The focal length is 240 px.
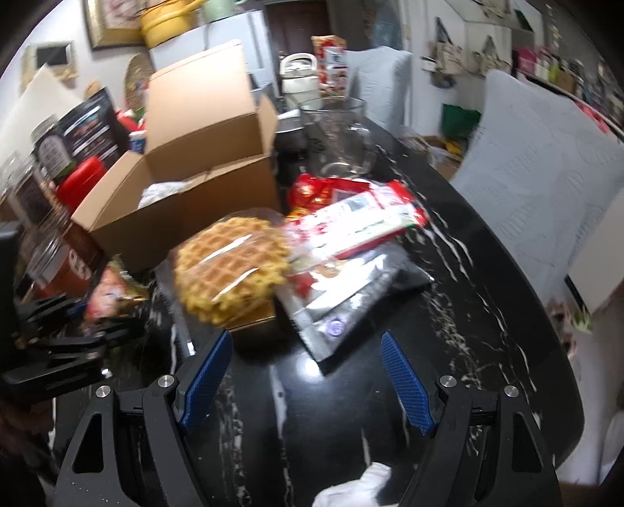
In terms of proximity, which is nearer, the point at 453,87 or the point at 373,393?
the point at 373,393

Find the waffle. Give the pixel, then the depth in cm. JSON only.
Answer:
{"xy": [234, 265], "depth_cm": 15.0}

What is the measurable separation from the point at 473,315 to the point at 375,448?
5.32 inches

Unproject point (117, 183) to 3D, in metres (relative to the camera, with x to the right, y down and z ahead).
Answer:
(-0.292, -0.127, 0.267)

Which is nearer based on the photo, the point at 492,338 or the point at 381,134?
the point at 492,338

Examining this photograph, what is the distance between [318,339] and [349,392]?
0.154 feet

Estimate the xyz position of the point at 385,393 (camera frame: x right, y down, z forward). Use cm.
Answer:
(5.5, 9.0, 14.6)

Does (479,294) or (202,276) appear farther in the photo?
(479,294)

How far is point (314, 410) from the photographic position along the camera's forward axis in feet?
0.480

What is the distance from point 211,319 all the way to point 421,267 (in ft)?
0.607

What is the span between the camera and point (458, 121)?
145.9 centimetres

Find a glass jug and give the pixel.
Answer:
(338, 132)

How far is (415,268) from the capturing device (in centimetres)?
18.2

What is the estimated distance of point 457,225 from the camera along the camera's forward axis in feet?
0.784

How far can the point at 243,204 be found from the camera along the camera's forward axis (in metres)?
0.233

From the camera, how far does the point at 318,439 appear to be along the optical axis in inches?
5.19

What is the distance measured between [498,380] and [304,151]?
425 mm

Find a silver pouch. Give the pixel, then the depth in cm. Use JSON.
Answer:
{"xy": [351, 300], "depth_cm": 15.9}

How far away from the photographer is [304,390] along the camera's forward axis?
15.6 cm

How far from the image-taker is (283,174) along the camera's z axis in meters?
0.353
